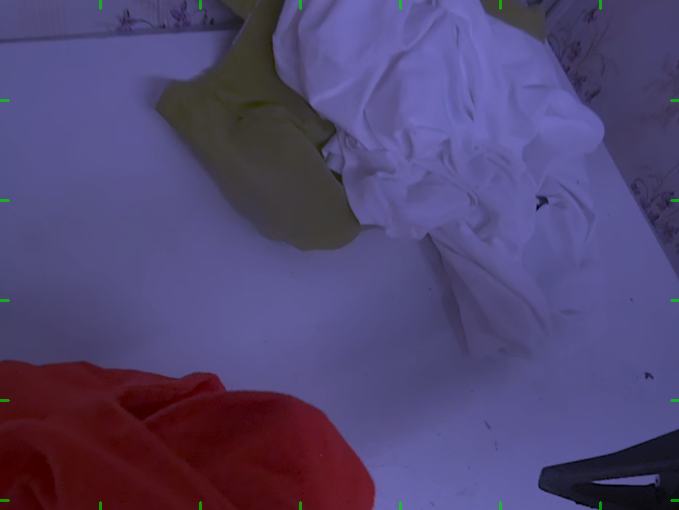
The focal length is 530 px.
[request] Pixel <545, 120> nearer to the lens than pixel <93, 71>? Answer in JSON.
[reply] {"value": false}
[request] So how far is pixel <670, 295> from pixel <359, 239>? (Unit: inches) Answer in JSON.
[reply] {"value_in": 15.9}
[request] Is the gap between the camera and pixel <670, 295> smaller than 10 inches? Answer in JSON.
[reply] {"value": false}
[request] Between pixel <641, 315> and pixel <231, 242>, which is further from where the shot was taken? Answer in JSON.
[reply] {"value": "pixel <641, 315>"}
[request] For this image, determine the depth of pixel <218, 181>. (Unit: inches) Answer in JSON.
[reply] {"value_in": 18.7}
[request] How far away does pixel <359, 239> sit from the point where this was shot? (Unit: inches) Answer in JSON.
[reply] {"value_in": 20.2}
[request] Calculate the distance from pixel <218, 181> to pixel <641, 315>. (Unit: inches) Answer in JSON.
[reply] {"value_in": 19.3}
